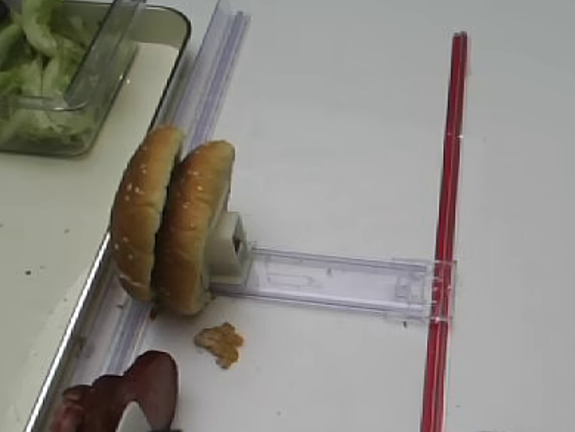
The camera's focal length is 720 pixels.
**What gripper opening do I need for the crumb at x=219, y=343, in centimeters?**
Around 2.5 centimeters.

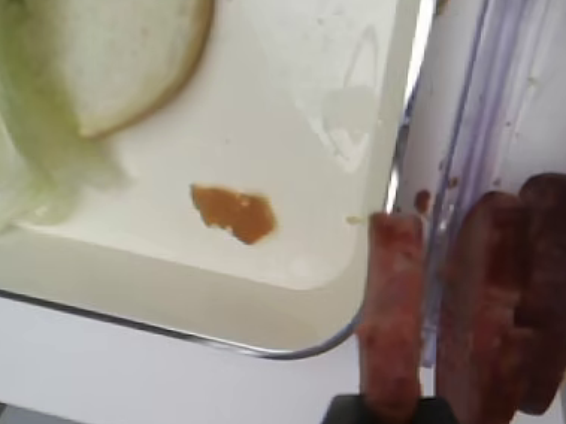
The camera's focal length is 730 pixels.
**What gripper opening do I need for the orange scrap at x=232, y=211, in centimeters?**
Around 1.2 centimeters.

